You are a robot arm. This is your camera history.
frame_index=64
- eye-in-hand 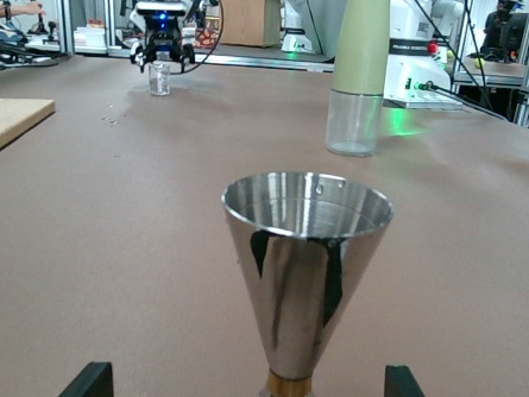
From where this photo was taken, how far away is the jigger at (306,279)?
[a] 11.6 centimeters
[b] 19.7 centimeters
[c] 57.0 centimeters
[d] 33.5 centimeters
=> [a]
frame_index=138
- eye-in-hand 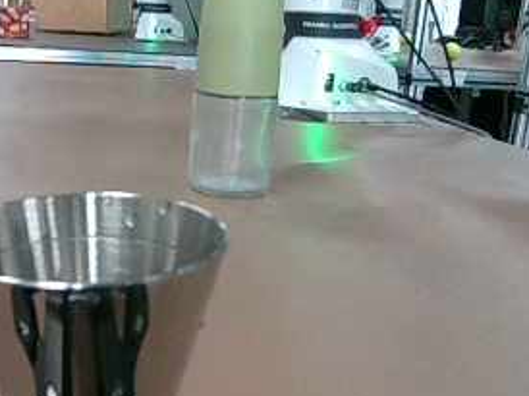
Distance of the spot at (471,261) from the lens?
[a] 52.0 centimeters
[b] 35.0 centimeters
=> [a]
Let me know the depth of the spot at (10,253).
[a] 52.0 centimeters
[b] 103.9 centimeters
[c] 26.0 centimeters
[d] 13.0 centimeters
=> [d]
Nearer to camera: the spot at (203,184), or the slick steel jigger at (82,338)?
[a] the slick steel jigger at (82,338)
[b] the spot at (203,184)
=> [a]
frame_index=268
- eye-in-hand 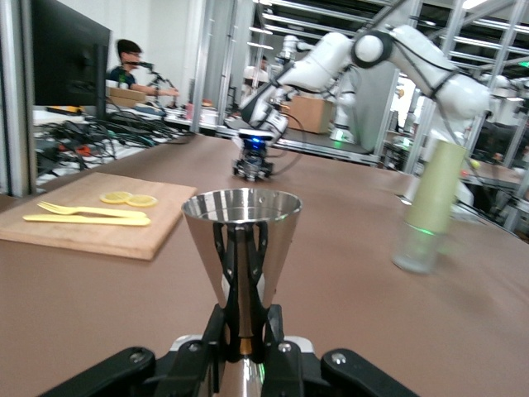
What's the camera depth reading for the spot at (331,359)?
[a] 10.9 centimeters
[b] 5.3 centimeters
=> [a]
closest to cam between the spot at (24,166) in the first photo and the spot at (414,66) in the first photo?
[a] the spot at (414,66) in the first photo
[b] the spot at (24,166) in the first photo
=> [b]
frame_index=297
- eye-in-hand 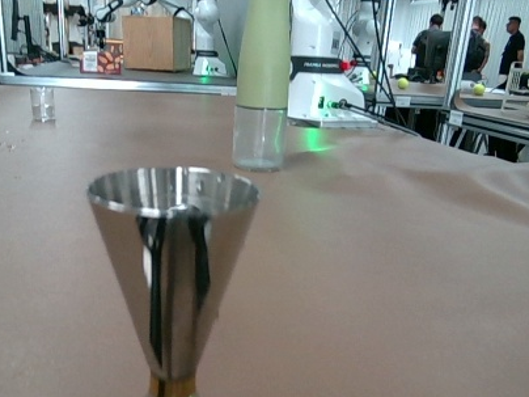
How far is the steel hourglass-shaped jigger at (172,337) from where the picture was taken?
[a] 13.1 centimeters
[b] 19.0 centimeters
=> [a]
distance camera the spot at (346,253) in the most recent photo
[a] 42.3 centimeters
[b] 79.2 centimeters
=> [a]
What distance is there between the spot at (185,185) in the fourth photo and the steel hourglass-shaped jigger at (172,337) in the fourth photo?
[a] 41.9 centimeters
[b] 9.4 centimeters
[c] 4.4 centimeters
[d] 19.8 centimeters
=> [c]
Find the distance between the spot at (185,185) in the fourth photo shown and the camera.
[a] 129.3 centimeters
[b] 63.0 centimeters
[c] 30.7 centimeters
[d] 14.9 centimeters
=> [d]
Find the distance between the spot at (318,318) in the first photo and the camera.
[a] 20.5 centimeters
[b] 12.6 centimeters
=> [b]
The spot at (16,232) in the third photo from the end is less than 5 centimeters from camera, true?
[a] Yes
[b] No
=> [b]
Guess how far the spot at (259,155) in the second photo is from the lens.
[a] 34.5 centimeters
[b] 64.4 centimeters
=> [b]
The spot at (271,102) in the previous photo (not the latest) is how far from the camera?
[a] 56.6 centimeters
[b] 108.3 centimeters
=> [b]
